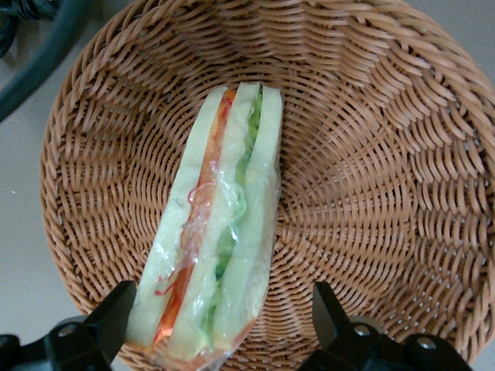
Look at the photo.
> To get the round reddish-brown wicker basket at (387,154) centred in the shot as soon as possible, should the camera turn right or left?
right
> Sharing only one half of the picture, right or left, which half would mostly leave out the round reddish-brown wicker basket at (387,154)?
left
